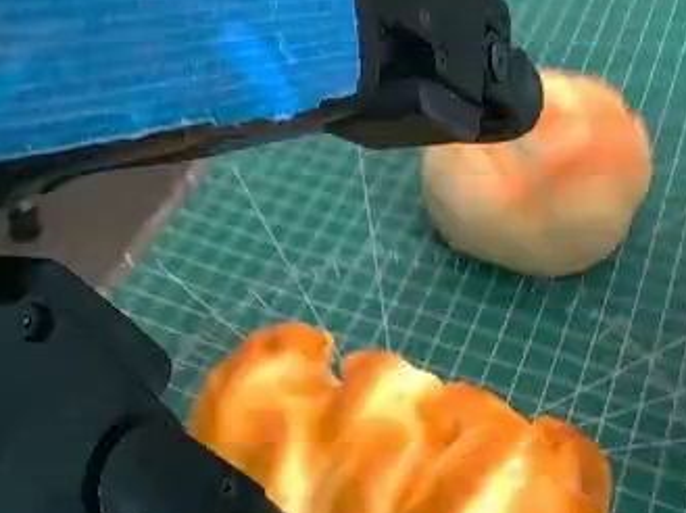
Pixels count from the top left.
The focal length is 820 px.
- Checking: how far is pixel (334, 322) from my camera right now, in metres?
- Pixel (334, 322) appears at a camera distance of 0.282 metres.
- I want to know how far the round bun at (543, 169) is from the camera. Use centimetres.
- The z-distance from the camera to the round bun at (543, 169) is 26.2 centimetres.
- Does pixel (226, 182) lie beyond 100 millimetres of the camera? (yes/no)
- yes
